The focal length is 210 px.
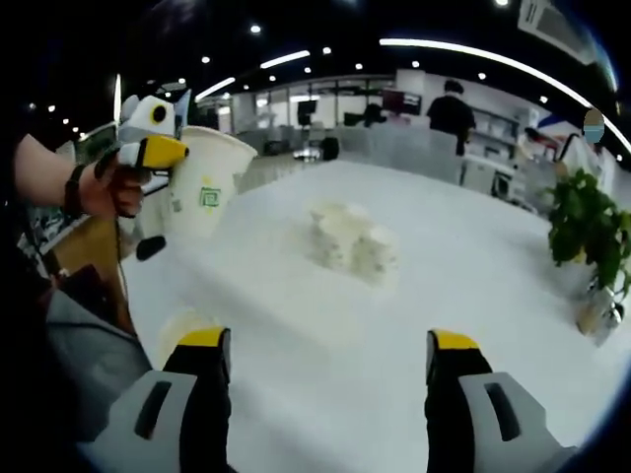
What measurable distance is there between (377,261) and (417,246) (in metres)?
0.172

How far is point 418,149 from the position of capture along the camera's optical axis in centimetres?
95.4

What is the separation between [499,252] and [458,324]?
31.1 centimetres

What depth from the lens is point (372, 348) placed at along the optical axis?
24.2 centimetres

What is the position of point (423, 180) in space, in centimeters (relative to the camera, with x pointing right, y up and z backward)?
(46.9, 28.2, -89.8)

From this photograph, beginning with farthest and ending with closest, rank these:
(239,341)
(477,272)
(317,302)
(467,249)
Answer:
(467,249)
(477,272)
(317,302)
(239,341)

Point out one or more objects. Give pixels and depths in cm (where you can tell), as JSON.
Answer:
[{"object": "cup", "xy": [209, 182], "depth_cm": 13.3}, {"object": "plant", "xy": [592, 232]}]

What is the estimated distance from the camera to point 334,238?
33.3 cm

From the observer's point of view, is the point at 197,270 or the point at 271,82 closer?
the point at 197,270

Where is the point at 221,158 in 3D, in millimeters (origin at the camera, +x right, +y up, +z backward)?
(-76, 60, -131)

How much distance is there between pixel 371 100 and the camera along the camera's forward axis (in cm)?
430.0

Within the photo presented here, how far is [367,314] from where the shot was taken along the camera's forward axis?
0.953ft

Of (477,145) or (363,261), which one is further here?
(477,145)

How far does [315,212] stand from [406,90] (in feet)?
16.860

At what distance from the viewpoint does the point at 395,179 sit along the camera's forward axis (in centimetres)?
88.5

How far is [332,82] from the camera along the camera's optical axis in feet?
14.252

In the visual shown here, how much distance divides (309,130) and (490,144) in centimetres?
428.0

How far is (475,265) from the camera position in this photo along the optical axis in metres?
0.375
